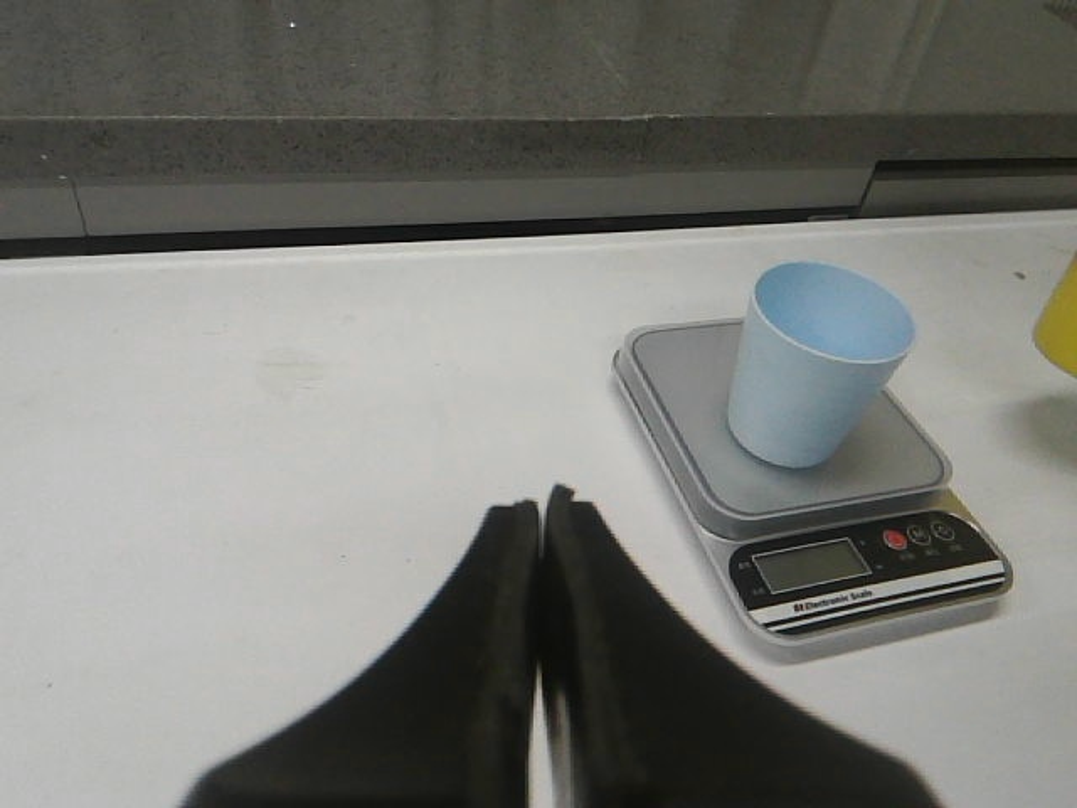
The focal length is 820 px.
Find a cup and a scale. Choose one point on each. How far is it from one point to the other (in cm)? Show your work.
Cup: pixel (825, 335), depth ≈ 42.1 cm
Scale: pixel (835, 547), depth ≈ 40.0 cm
Difference in the image plane ≈ 10.3 cm
Depth difference = 42.1 − 40.0 = 2.1 cm
Straight-line distance = √(difference in the image plane² + depth difference²) = √(10.3² + 2.1²) = 10.5 cm
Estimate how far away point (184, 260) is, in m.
0.553
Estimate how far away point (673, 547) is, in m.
0.416
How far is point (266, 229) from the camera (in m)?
0.575
